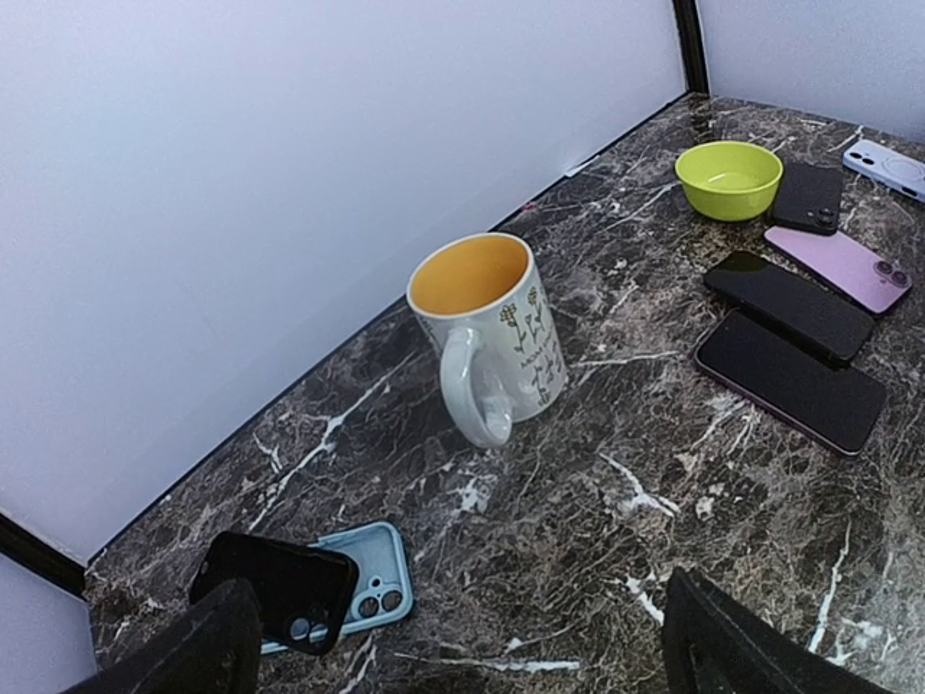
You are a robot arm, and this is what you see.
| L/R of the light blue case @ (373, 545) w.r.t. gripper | left |
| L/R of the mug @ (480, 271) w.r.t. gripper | right |
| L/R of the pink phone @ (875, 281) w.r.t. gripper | right |
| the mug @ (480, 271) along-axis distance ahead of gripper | 29 cm |
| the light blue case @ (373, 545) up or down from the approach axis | down |
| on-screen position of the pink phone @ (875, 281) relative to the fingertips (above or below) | above |
